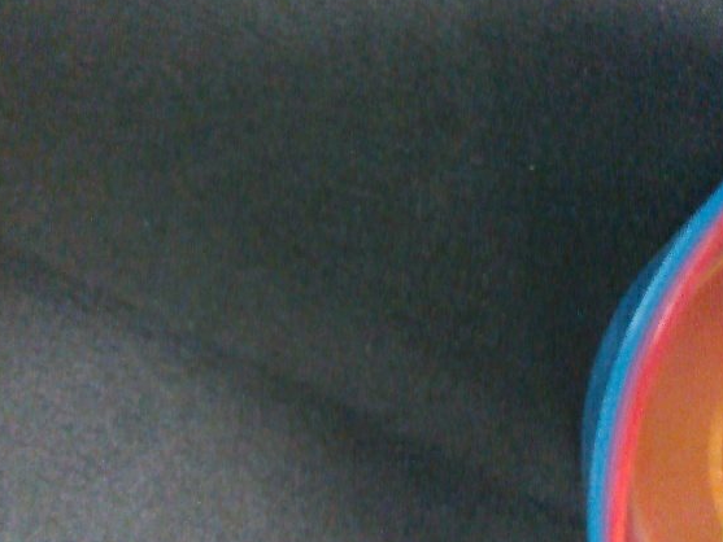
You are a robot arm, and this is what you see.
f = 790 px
- Where along the depth axis is the point at (521, 16), counting from the camera?
- 14.2 cm.
- What is the distance between the camera and the point at (186, 245)?
- 14.2 cm.
- Distance of the point at (496, 483) from the lens?
- 14.2 cm.
- So how far is the point at (448, 301) from the point at (521, 16)?
- 5.3 cm.
- Checking: how far is the point at (425, 40) from my camera right now?
- 14.2 cm.
- Please report the distance between the lens and the point at (160, 73).
- 14.2 cm.
- The point at (186, 245) to the point at (496, 483), how far?
- 7.0 cm.
- What's the z-distance of the point at (43, 459) from the camera?
- 14.3 cm.
